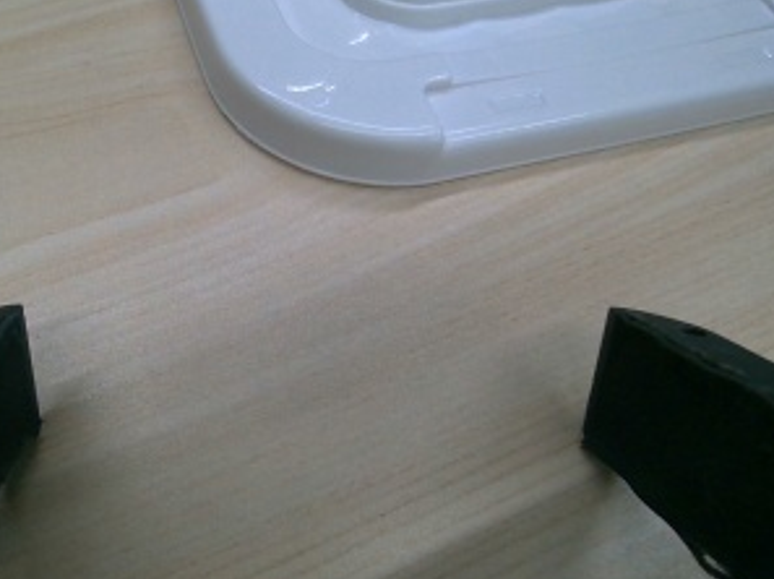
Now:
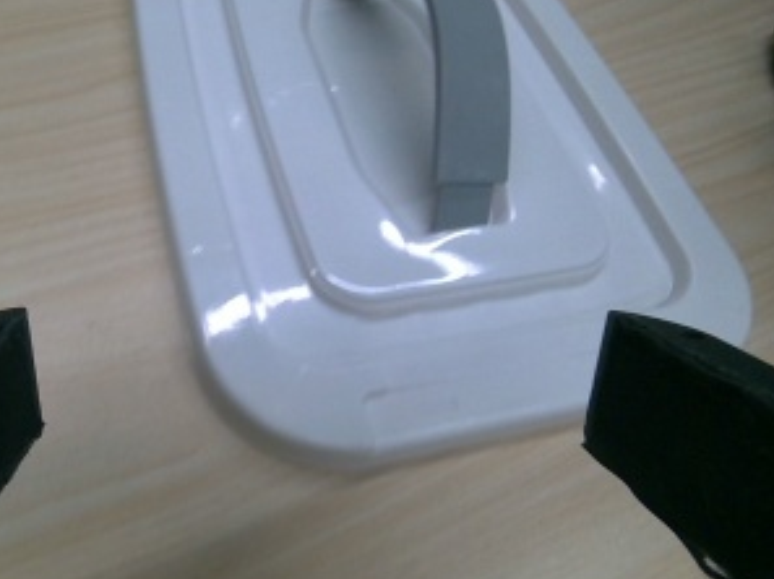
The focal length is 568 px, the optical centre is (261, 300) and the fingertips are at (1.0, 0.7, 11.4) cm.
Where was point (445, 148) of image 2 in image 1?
out of view
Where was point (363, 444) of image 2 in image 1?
[431, 133]
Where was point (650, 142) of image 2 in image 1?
out of view
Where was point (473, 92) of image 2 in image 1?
out of view
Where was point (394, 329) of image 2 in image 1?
[454, 34]
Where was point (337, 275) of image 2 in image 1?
out of view
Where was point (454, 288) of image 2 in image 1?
out of view
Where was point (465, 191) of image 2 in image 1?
out of view
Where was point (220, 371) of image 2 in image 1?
[239, 68]
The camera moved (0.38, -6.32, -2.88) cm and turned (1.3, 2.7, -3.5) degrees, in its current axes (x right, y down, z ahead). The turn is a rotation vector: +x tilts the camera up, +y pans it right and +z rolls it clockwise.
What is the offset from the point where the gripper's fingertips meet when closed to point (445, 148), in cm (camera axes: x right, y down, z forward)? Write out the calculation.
Match in image 1: out of view, so can't triangulate
Depth by eye ≈ 16.2 cm
Right of the camera = (x - centre x) · depth / focal length = (445 - 261) · 16.2 / 568 = 5.2 cm
Down from the camera = (y - centre y) · depth / focal length = (148 - 300) · 16.2 / 568 = -4.3 cm
From the fingertips = (right, down, depth) - fingertips = (5.2, -4.3, 16.2) - (1.0, 0.7, 11.4) = (4.2, -5.0, 4.8) cm
Between the fingers? no
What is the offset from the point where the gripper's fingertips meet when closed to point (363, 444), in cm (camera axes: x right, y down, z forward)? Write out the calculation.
Match in image 1: (431, 133)
Lens distortion: small
With the camera's turn undone = (431, 133) rotated by (-1.3, -2.7, 3.5) degrees = (411, 159)
Shift in y = 159 - 444 = -285 px
Pixels from centre = 159 - 300 = -141 px
Depth = (focal length · move down - pixels from centre · move ahead) / shift = (568 · (-6.32) - (-141) · (-2.88)) / (-285) = (-3589.76 - 406.08) / (-285) = -3995.84 / (-285) = 14.0 cm
Right of the camera = (x - centre x) · depth / focal length = (363 - 261) · 14.0 / 568 = 2.5 cm
Down from the camera = (y - centre y) · depth / focal length = (444 - 300) · 14.0 / 568 = 3.5 cm
From the fingertips = (right, down, depth) - fingertips = (2.5, 3.5, 14.0) - (1.0, 0.7, 11.4) = (1.5, 2.8, 2.6) cm
Between the fingers? no
